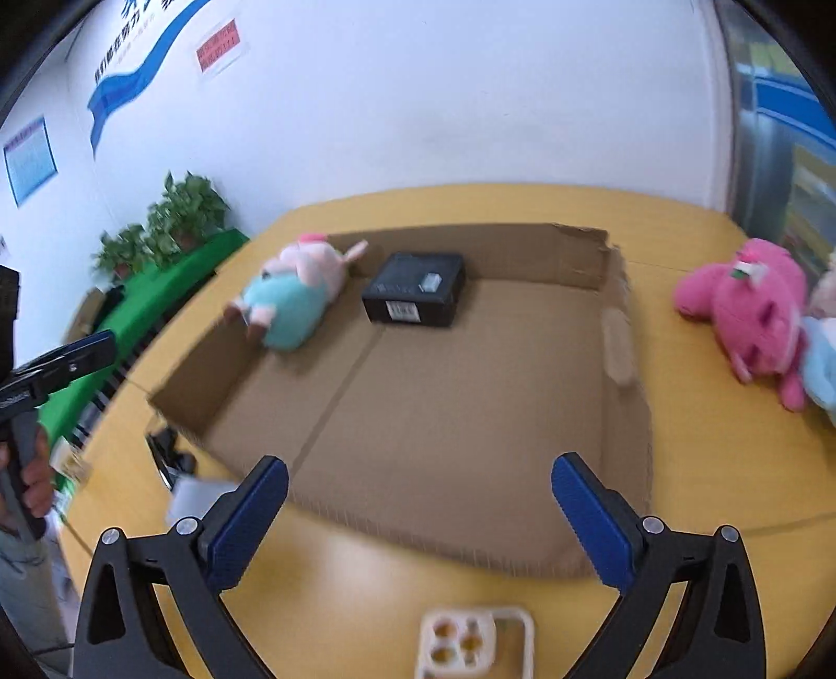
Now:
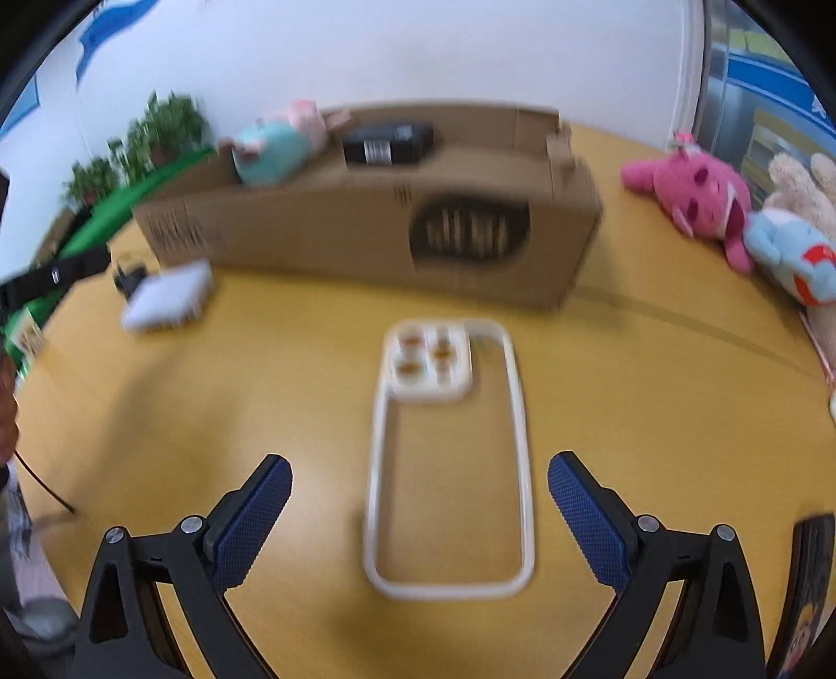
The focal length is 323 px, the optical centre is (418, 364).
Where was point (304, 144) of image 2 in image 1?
[319, 297]
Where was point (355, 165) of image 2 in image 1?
[380, 323]
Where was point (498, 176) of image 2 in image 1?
[542, 342]
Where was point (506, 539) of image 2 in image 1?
out of view
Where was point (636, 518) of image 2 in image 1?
on the gripper
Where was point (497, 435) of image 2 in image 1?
out of view
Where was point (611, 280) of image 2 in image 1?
[654, 510]
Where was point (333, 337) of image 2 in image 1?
[374, 605]
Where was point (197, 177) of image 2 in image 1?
[207, 345]
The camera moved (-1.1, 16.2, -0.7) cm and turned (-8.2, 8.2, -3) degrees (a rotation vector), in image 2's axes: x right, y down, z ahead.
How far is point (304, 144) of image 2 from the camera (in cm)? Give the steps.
In image 1: (319, 297)
Lens distortion: too large to triangulate
Depth by eye ~ 35.2 cm
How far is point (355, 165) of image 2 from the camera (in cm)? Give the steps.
In image 1: (380, 323)
Lens distortion: too large to triangulate
Depth by eye ~ 37.2 cm
